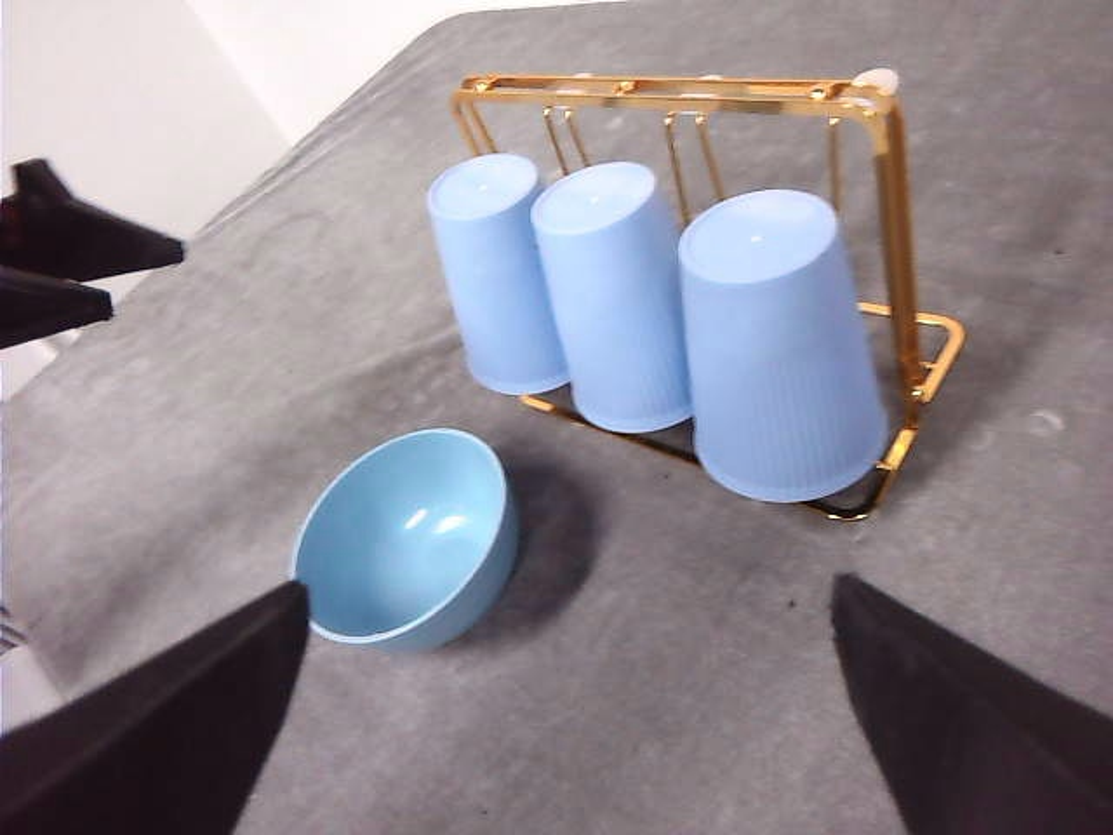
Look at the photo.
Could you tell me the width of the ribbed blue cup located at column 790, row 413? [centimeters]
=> In reality, the ribbed blue cup located at column 790, row 413 is 6.6 cm wide.
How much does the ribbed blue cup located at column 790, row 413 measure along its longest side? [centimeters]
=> In real life, the ribbed blue cup located at column 790, row 413 is about 12.4 cm long.
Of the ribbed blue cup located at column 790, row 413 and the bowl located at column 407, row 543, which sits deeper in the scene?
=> In this photo, of the ribbed blue cup located at column 790, row 413 and the bowl located at column 407, row 543, the more distant one is the bowl.
